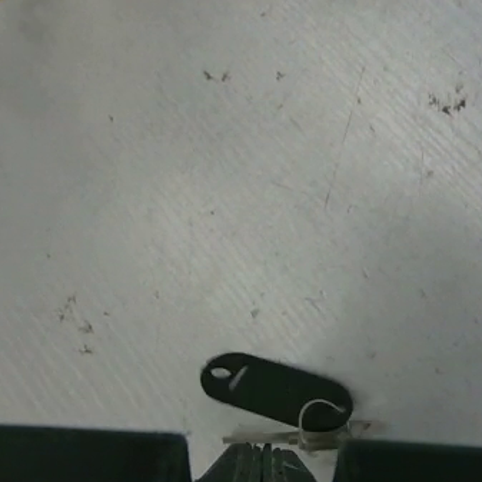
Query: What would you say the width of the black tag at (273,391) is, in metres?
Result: 0.017 m
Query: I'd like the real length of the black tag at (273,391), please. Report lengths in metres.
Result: 0.049 m
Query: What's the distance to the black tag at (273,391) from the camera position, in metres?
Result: 0.178 m
